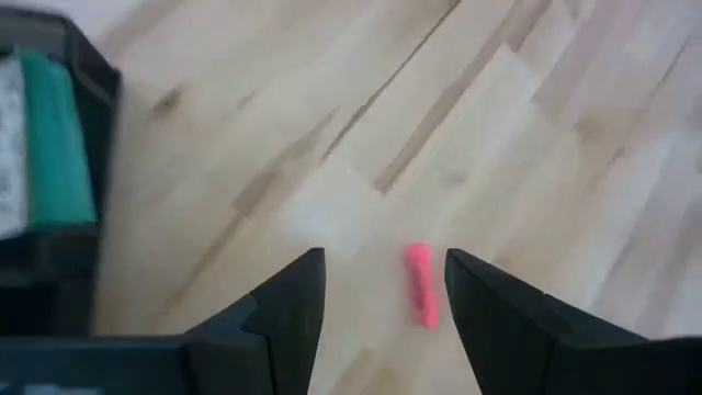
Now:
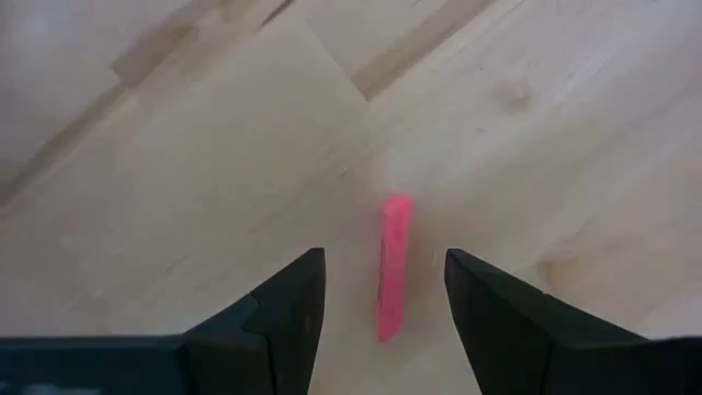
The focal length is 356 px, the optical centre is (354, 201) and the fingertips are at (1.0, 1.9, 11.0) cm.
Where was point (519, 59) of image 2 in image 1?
[456, 156]
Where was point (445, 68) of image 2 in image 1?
[421, 167]
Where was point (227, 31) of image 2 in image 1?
[301, 168]
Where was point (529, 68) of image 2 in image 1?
[462, 159]
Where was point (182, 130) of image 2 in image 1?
[282, 234]
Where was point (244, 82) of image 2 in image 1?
[315, 197]
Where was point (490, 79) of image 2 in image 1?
[444, 169]
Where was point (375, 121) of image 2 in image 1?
[391, 204]
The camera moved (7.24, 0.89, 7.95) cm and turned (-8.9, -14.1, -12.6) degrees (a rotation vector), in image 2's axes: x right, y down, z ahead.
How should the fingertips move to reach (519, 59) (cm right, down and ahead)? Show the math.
In image 1: (456, 156)
Lens distortion: small
Corrected for the turn = (456, 156) rotated by (8.9, 14.1, 12.6) degrees = (580, 127)
Parallax in y = 127 - 59 = 68 px
Pixels from centre = 127 - 201 = -74 px
Depth = (focal length * move down - pixels from centre * move ahead) / parallax = (356 * 0.89 - (-74) * 7.95) / 68 = (316.84 - (-588.3)) / 68 = 905.14 / 68 = 13.3 cm
Right of the camera = (x - centre x) * depth / focal length = (519 - 354) * 13.3 / 356 = 6.2 cm
Down from the camera = (y - centre y) * depth / focal length = (59 - 201) * 13.3 / 356 = -5.3 cm
From the fingertips = (right, down, depth) - fingertips = (6.2, -5.3, 13.3) - (1.0, 1.9, 11.0) = (5.2, -7.2, 2.3) cm
Would closing now pinch that exact spot? no
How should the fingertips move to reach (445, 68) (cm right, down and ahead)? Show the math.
In image 1: (421, 167)
Lens distortion: small
Corrected for the turn = (421, 167) rotated by (8.9, 14.1, 12.6) degrees = (534, 132)
Parallax in x = 534 - 445 = 89 px
Pixels from centre = 534 - 354 = 180 px
Depth = (focal length * move right - pixels from centre * move ahead) / parallax = (356 * 7.24 - 180 * 7.95) / 89 = (2577.44 - 1431) / 89 = 1146.44 / 89 = 12.9 cm
Right of the camera = (x - centre x) * depth / focal length = (445 - 354) * 12.9 / 356 = 3.3 cm
Down from the camera = (y - centre y) * depth / focal length = (68 - 201) * 12.9 / 356 = -4.8 cm
From the fingertips = (right, down, depth) - fingertips = (3.3, -4.8, 12.9) - (1.0, 1.9, 11.0) = (2.3, -6.7, 1.9) cm
Would closing now pinch that exact spot? no
